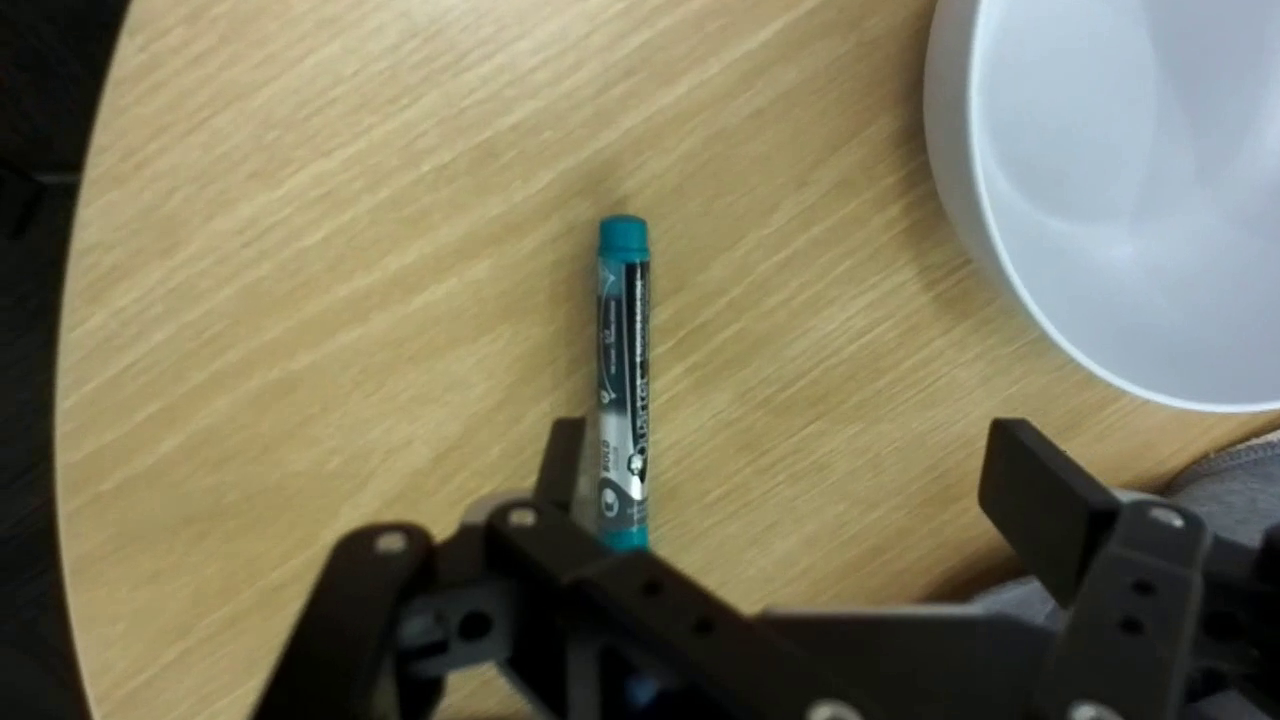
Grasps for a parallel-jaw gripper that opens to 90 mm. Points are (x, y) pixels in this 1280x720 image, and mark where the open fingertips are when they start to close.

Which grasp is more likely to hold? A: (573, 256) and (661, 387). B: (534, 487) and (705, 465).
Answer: B

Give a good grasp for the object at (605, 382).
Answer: [[560, 367], [678, 364]]

